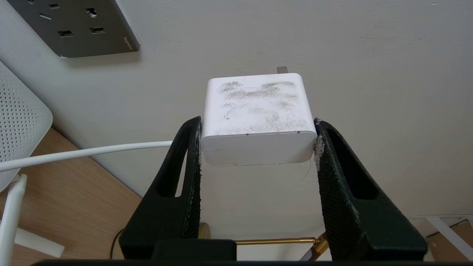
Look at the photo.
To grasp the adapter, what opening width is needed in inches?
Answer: 2.2
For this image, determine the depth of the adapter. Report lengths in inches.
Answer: 4.8
